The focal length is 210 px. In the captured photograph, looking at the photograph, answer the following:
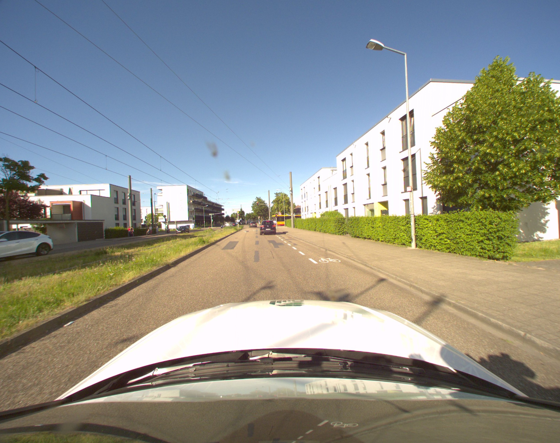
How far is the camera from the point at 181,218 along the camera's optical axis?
78.8 meters

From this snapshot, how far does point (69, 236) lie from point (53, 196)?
1233cm

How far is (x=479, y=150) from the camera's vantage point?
635 centimetres

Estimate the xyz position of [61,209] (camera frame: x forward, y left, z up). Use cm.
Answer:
(3093, 3280, 160)

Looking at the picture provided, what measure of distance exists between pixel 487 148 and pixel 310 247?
7787mm

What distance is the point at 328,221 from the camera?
64.1 ft

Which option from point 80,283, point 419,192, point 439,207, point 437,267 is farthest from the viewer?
point 419,192

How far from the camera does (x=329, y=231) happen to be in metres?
20.2

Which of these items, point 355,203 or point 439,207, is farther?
point 355,203

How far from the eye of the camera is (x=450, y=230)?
7.44m

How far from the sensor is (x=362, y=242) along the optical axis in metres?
11.3

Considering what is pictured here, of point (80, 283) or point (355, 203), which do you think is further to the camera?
point (355, 203)

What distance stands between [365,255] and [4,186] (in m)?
22.1

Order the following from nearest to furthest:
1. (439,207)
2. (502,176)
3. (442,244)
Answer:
(502,176) < (442,244) < (439,207)

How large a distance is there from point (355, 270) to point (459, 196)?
16.9 feet

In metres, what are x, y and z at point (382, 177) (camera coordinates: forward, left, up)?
(17.20, -8.08, 3.42)

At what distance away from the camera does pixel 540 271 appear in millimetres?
4707

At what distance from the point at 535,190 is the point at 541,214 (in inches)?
199

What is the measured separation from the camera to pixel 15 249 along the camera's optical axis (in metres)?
11.3

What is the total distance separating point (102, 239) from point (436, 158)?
37.1 metres

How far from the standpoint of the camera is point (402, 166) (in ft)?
48.6

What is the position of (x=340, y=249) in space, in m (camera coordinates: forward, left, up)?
(9.65, -2.60, -1.35)

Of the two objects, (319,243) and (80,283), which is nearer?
(80,283)
